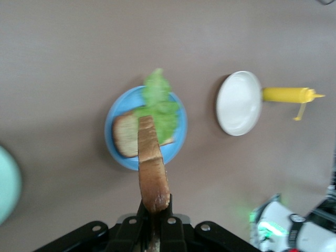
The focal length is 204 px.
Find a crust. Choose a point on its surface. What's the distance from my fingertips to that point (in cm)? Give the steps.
Where the fingertips would meet: pixel (157, 205), depth ≈ 16.4 cm
Crust: pixel (153, 178), depth ≈ 13.5 cm
Ahead = object depth - fingertip depth = 13.5 - 16.4 = -2.9 cm
Right of the fingertips ≈ 0.0 cm
Down from the fingertips ≈ -2.9 cm
Distance = √(ahead² + right² + down²) = √((-2.9)² + 0.0² + (-2.9)²) = 4.1 cm
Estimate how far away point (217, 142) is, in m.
0.64
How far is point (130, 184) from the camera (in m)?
0.50
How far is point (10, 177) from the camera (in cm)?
35.0
